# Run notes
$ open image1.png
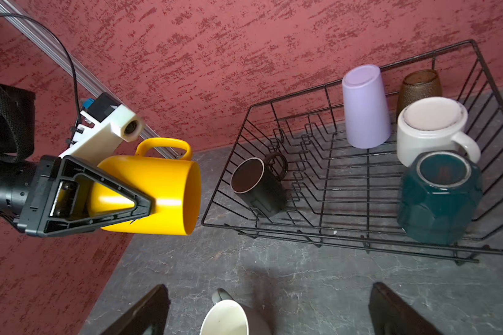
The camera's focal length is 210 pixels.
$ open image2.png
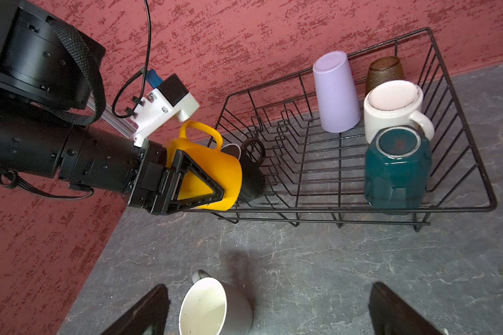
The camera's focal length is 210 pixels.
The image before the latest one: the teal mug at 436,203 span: 11.9 cm
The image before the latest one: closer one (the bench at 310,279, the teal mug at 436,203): The teal mug
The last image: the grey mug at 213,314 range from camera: 33.3 cm
